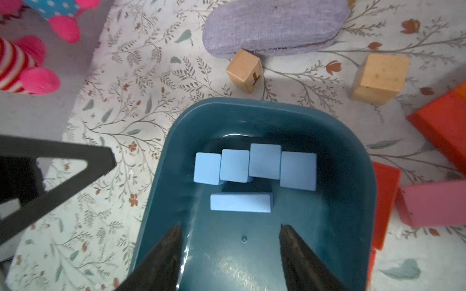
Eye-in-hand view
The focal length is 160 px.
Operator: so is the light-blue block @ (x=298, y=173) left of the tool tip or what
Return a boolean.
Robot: False
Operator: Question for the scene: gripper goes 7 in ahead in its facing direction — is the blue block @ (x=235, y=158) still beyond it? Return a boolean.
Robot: False
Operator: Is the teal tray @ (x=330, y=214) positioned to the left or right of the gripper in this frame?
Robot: Right.
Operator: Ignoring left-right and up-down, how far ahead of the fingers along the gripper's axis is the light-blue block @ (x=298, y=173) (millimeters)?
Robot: Around 56 mm.
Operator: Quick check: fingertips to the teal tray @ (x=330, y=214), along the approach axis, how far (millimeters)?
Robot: Around 44 mm.
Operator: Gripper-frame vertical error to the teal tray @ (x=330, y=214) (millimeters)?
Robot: Down 34 mm.
